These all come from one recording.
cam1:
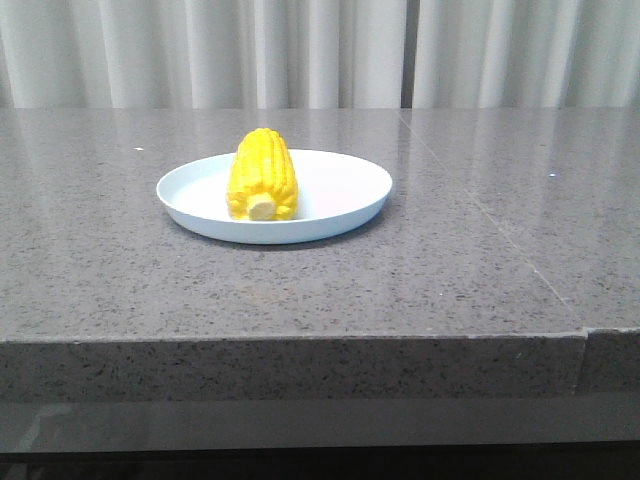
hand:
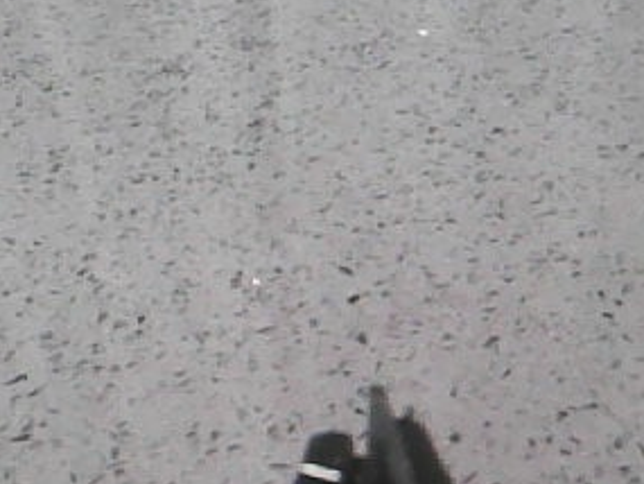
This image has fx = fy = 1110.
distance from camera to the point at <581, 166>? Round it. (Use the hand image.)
24 cm
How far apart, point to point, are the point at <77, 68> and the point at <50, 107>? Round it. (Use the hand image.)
2 cm
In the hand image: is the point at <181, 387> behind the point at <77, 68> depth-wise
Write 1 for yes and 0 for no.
0
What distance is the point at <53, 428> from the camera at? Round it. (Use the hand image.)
19 cm
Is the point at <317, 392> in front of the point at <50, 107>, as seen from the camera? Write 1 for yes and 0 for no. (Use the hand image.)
1
